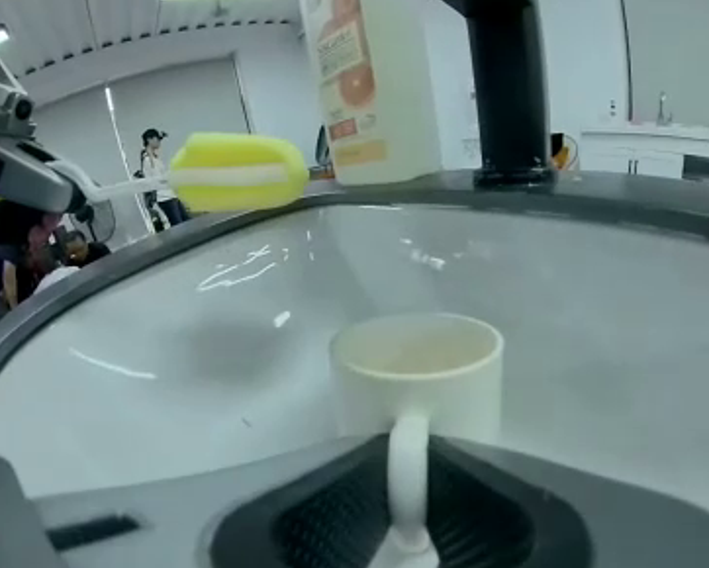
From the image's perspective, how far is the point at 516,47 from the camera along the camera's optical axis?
124 mm

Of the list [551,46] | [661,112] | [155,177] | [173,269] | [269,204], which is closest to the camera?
[269,204]

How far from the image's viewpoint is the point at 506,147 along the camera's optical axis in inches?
5.94

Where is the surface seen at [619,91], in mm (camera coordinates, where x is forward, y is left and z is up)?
(1346, -1781, 1416)

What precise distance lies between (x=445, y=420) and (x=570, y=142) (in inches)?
98.77

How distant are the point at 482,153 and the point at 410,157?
7.5cm

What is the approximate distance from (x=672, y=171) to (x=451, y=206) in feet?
6.549

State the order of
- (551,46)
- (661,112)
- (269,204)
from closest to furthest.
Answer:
(269,204), (661,112), (551,46)

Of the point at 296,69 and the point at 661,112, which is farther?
the point at 296,69

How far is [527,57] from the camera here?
125mm

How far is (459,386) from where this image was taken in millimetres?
102

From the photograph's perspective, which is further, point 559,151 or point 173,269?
point 559,151

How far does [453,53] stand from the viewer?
7.230 feet

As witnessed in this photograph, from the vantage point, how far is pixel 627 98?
4.426 ft

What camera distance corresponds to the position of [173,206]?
12.079 feet

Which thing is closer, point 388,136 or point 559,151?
point 388,136

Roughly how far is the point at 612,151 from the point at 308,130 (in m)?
3.870

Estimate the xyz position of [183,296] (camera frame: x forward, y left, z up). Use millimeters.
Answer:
(257, 155, -10)

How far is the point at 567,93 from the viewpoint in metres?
1.644

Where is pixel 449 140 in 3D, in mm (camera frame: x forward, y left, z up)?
(2638, -887, 1432)

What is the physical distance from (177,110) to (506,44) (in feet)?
15.066

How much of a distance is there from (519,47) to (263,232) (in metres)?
0.261

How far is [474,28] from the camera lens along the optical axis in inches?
5.16
